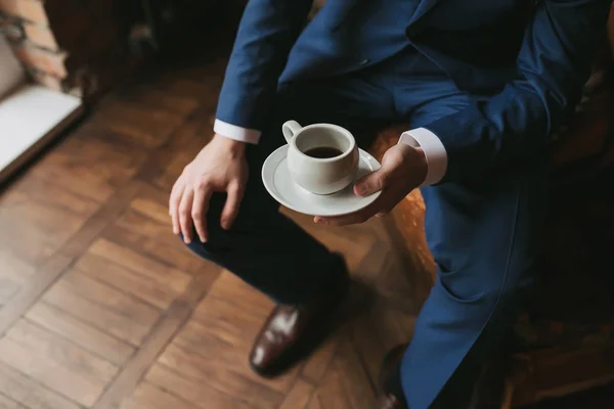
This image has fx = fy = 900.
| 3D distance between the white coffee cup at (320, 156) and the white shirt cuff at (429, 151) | 14.5 centimetres |
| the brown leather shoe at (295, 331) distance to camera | 155.1 centimetres |
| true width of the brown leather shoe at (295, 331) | 9.7 centimetres |
